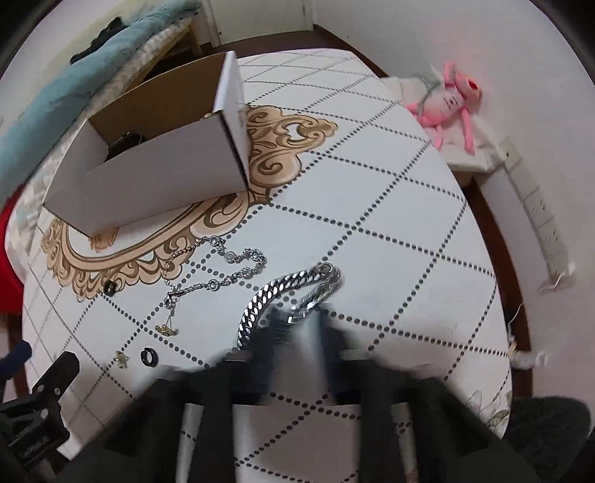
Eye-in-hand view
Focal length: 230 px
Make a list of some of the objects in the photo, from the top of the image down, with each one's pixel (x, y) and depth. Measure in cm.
pink plush toy: [458, 91]; 41.1 cm
white cardboard box: [192, 116]; 19.0 cm
black object: [130, 139]; 16.6 cm
silver chain bracelet: [329, 276]; 13.5 cm
silver chain necklace: [328, 277]; 13.5 cm
black object: [110, 287]; 13.7 cm
small gold charm: [163, 330]; 12.8 cm
small gold charm: [120, 357]; 12.0 cm
black ring: [153, 362]; 11.9 cm

